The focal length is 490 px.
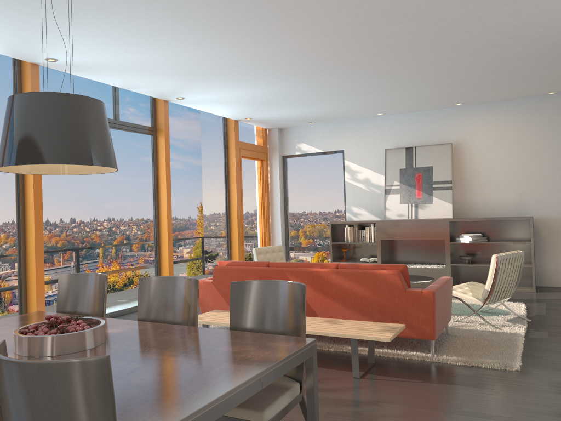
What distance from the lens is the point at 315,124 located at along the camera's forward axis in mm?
9968

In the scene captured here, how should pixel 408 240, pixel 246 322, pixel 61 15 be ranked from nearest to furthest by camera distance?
pixel 246 322 → pixel 61 15 → pixel 408 240

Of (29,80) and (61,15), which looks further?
(29,80)

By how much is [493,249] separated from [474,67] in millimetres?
3418

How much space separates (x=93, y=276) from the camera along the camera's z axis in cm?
345

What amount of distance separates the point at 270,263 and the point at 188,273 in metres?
3.49

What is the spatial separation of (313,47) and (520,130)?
4702mm

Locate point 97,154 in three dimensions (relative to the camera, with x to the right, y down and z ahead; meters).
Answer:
(-0.89, -0.25, 2.35)

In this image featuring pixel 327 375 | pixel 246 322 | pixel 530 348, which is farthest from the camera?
pixel 530 348

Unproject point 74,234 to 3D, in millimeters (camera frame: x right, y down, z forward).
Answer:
(-2615, 357, 6175)

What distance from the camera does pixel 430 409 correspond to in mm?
3252

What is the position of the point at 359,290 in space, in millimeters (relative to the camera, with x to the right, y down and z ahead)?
(733, 783, 4499)

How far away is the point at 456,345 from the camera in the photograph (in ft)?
15.3

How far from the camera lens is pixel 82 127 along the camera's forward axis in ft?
7.59

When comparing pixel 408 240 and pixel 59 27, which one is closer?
pixel 59 27

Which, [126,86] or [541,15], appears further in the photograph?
[126,86]

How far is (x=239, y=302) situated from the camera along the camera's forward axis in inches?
109

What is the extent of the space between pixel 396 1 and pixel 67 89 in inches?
165

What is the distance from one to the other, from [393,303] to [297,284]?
201cm

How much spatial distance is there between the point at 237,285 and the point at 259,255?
4.75 m

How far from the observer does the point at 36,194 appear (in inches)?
217

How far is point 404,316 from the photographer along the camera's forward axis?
4348 millimetres

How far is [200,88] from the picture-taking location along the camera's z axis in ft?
22.5
